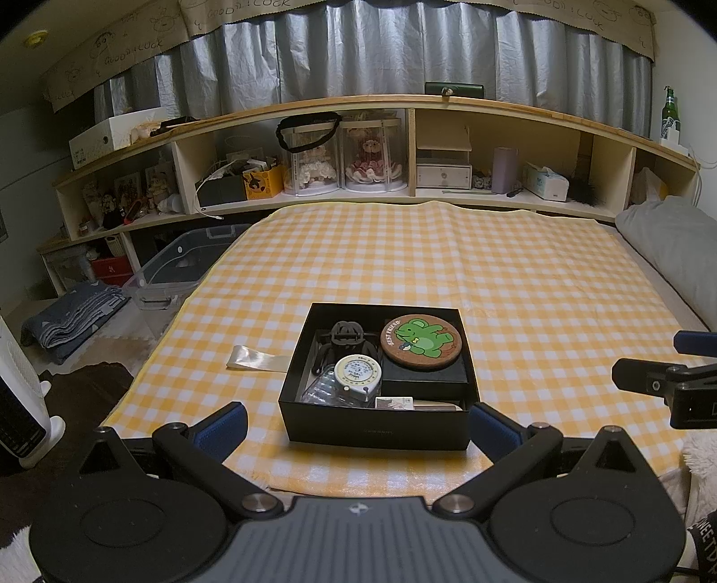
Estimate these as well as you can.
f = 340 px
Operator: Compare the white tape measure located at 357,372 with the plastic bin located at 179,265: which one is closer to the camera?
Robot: white tape measure
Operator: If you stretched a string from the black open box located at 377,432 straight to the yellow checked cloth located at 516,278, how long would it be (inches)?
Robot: 17.7
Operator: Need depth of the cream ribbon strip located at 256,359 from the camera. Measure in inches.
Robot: 17.6
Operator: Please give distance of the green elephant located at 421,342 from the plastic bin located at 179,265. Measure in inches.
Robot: 34.5
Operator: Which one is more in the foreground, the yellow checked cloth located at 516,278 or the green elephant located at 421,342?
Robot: green elephant
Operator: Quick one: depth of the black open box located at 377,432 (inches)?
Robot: 12.6
